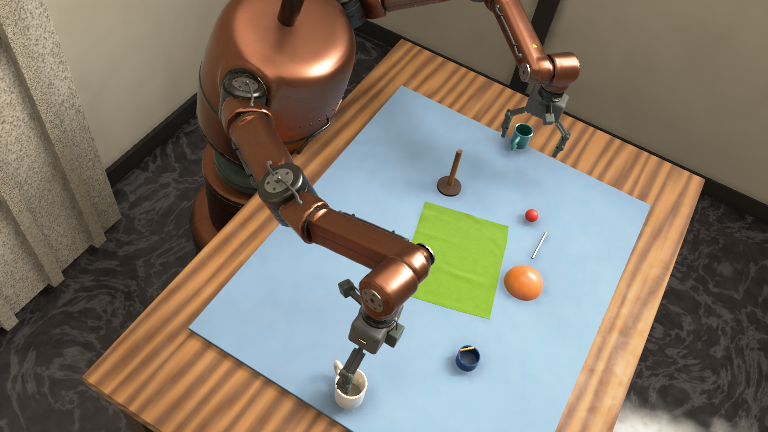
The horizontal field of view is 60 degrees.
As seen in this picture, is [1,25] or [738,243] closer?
[1,25]

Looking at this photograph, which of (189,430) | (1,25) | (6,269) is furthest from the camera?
(6,269)

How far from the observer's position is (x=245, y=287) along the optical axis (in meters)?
1.591

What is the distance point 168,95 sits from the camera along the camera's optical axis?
8.930 ft

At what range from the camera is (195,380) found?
1455mm

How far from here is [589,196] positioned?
6.169 ft

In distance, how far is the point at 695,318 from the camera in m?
2.583

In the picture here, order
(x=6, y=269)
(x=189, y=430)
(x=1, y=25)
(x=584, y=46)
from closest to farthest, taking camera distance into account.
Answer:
(x=189, y=430)
(x=1, y=25)
(x=6, y=269)
(x=584, y=46)

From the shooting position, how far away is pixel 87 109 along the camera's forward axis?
234.3cm

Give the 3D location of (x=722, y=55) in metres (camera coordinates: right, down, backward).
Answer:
(1.284, -0.609, -2.521)

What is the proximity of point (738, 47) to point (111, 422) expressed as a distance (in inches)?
100.68

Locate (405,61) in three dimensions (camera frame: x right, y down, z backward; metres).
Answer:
(0.070, -0.501, -2.156)

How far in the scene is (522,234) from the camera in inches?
69.87

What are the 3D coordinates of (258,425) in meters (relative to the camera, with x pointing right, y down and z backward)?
(-0.267, 0.445, -1.412)

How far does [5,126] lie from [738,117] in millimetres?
2598

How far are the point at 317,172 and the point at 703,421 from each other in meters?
1.629

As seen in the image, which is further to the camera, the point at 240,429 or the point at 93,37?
the point at 93,37

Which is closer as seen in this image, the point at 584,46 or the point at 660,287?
the point at 660,287

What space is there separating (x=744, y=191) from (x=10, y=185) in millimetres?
2801

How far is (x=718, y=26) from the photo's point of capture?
2.455 metres

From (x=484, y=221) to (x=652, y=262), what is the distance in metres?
0.463

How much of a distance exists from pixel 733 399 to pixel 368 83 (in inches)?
67.83

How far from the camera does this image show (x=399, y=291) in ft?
3.538
